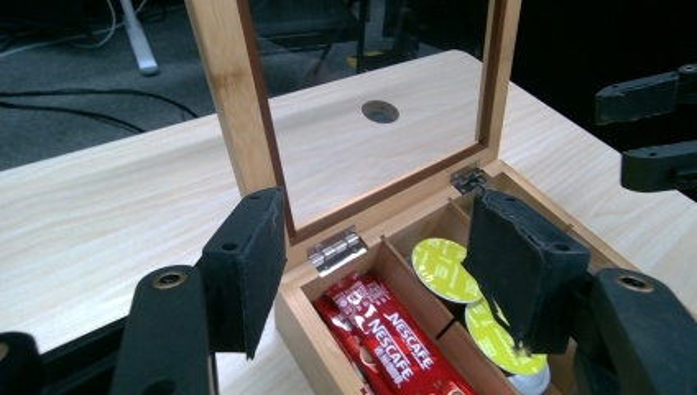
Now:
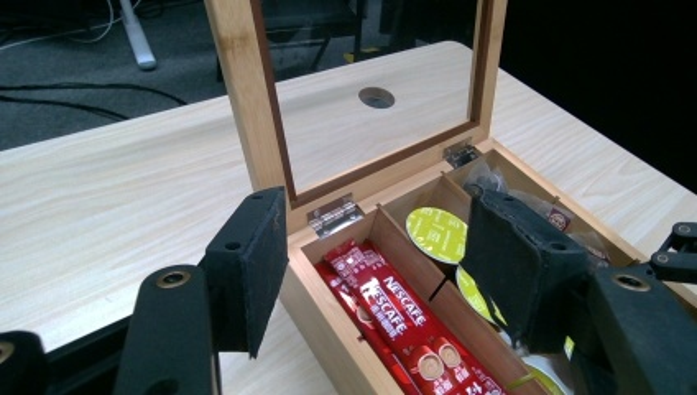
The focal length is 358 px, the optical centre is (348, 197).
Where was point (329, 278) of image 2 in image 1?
[330, 316]
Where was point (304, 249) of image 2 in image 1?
[304, 288]
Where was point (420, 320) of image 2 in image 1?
[426, 362]
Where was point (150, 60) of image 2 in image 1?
[152, 65]
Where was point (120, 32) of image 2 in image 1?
[122, 37]
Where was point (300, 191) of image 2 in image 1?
[299, 225]
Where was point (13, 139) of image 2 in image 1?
[15, 146]
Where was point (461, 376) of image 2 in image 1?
out of view
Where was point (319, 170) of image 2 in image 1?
[320, 203]
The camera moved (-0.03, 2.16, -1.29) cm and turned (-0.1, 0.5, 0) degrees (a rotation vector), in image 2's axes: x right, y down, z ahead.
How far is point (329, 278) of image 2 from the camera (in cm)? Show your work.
Same point in image 1: (330, 316)
Lens distortion: small
Corrected for the turn = (330, 316) rotated by (0.1, -0.5, 0) degrees = (327, 315)
Disparity in y = 315 − 278 = 37 px
Pixels from centre = 315 − 197 = 118 px
Depth = (focal length × move down − pixels from centre × move ahead) ÷ disparity = (358 × 2.16 − 118 × (-1.29)) ÷ 37 = (773.28 − (-152.22)) ÷ 37 = 925.5 ÷ 37 = 25.0 cm
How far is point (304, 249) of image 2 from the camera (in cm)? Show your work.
Same point in image 1: (304, 288)
Lens distortion: small
Corrected for the turn = (304, 288) rotated by (0.1, -0.5, 0) degrees = (301, 287)
Disparity in y = 287 − 249 = 38 px
Pixels from centre = 287 − 197 = 90 px
Depth = (focal length × move down − pixels from centre × move ahead) ÷ disparity = (358 × 2.16 − 90 × (-1.29)) ÷ 38 = (773.28 − (-116.1)) ÷ 38 = 889.38 ÷ 38 = 23.4 cm
